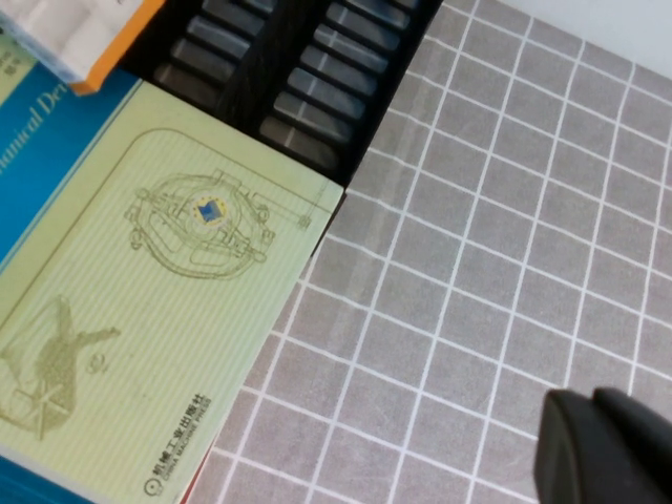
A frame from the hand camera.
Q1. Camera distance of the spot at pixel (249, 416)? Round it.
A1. 37 cm

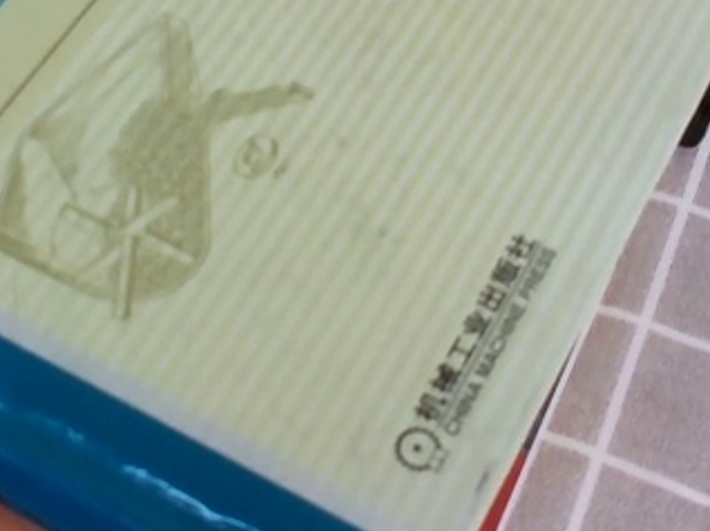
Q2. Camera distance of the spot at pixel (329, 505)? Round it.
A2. 18 cm

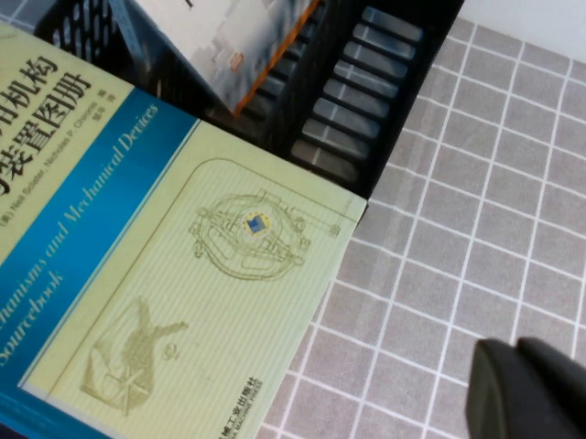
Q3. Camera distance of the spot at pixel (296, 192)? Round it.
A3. 31 cm

